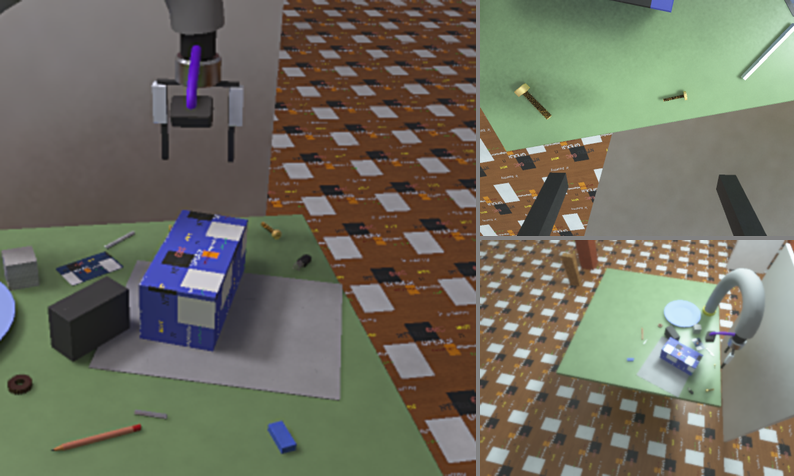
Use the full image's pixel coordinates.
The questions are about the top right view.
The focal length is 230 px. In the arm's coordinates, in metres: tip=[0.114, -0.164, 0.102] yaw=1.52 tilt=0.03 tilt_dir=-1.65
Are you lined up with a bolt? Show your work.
Bolt: pixel (677, 97)
Where the gripper would land: (645, 98)
Offset right in the picture ≈ 0.033 m
Offset up in the picture ≈ 0.004 m
Picture right, in the arm's axes = (cos(yaw), sin(yaw)) = (cos(1.52), sin(1.52)) = (0.051, 0.999)
Picture up, in the arm's axes = (-sin(yaw), cos(yaw)) = (-0.999, 0.051)
Move = offset right × picture right + offset up × picture up = 0.033 × (0.051, 0.999) + 0.004 × (-0.999, 0.051) = (-0.002, 0.033) m
Target = tip + move = (0.114, -0.164) + (-0.002, 0.033) = (0.112, -0.131) m
Length of the move = √((-0.002)² + 0.033²) = 0.033 m
Lined up (within 0.02 m)? 0.033 ≥ 0.02, so no
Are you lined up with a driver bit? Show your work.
Driver bit: pixel (768, 51)
Where the gripper would land: (645, 98)
Offset right in the picture ≈ 0.116 m
Offset up in the picture ≈ 0.051 m
Picture right, in the arm's axes = (cos(yaw), sin(yaw)) = (cos(1.52), sin(1.52)) = (0.051, 0.999)
Picture up, in the arm's axes = (-sin(yaw), cos(yaw)) = (-0.999, 0.051)
Move = offset right × picture right + offset up × picture up = 0.116 × (0.051, 0.999) + 0.051 × (-0.999, 0.051) = (-0.045, 0.118) m
Target = tip + move = (0.114, -0.164) + (-0.045, 0.118) = (0.069, -0.046) m
Length of the move = √((-0.045)² + 0.118²) = 0.126 m
Lined up (within 0.02 m)? 0.126 ≥ 0.02, so no
